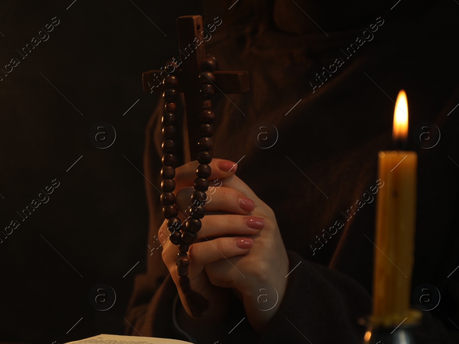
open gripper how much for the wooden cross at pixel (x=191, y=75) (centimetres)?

9.0 centimeters

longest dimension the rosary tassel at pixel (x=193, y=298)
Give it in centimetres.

3.8 centimeters

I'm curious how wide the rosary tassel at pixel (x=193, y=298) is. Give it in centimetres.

1.5 centimeters

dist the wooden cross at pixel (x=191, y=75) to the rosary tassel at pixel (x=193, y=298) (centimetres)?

19.5 centimeters

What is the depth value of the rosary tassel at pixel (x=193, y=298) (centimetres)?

71.9 centimeters

